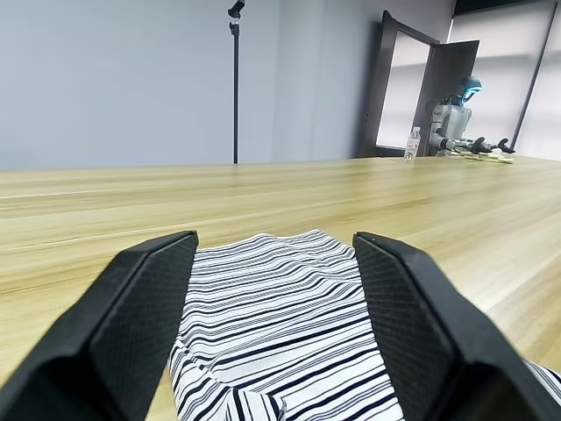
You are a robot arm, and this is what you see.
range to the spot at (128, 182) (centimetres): 63.3
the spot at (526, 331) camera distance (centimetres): 26.2
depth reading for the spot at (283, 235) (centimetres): 42.7
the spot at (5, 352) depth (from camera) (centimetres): 19.8
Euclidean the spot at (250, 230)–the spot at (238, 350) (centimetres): 23.9
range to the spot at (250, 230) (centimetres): 43.6
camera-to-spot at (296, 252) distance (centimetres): 37.3
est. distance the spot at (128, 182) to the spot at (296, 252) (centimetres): 48.6
